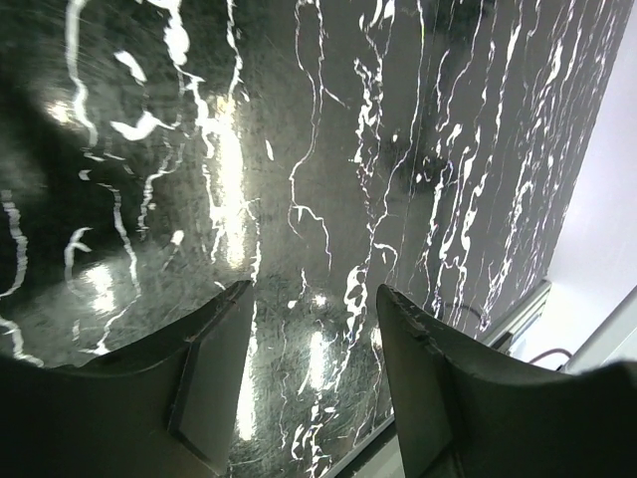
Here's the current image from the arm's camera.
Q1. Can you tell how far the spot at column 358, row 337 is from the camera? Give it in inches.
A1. 12.0 in

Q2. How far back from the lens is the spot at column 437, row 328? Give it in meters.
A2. 0.098 m

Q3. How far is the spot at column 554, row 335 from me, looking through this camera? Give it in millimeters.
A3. 814 mm

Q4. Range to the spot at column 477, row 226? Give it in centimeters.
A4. 40.3 cm

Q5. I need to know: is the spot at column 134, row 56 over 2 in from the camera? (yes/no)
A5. yes

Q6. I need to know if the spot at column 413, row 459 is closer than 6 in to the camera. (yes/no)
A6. yes

